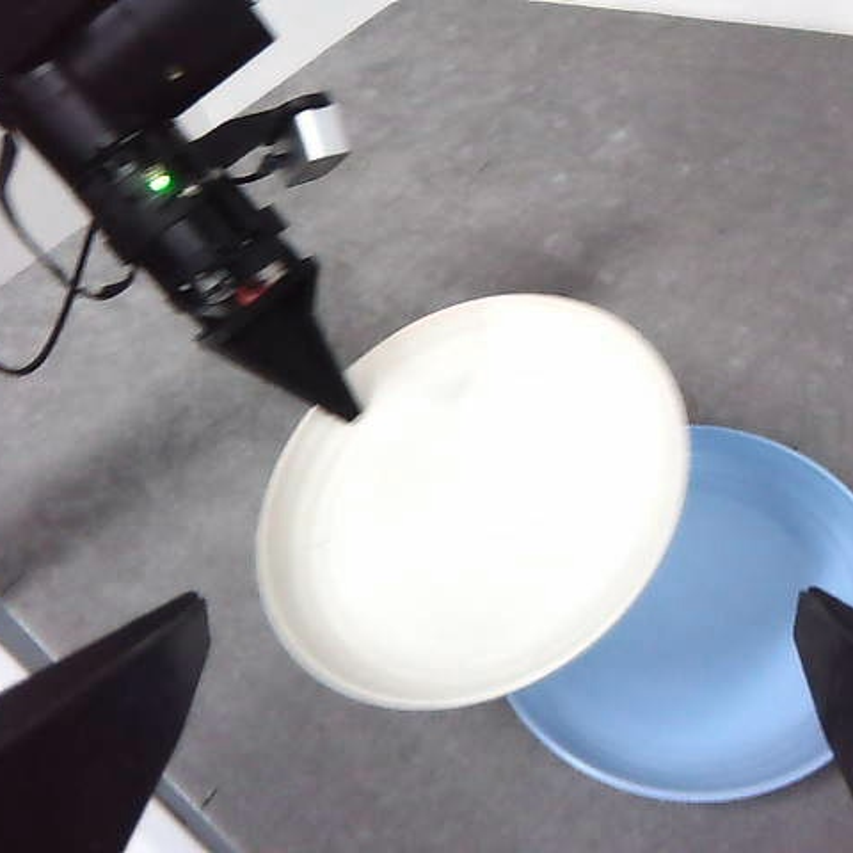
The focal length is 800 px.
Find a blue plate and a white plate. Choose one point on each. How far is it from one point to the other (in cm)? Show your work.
Blue plate: at (756, 676), depth ≈ 37.8 cm
White plate: at (468, 500), depth ≈ 35.4 cm
Gap in the image plane ≈ 15.9 cm
Depth gap = 37.8 − 35.4 = 2.4 cm
Total distance = √(gap in the image plane² + depth gap²) = √(15.9² + 2.4²) = 16.1 cm
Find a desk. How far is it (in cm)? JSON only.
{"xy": [841, 231], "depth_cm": 55.3}
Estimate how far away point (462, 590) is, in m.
0.328
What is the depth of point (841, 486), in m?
0.406
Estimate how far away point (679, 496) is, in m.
0.303
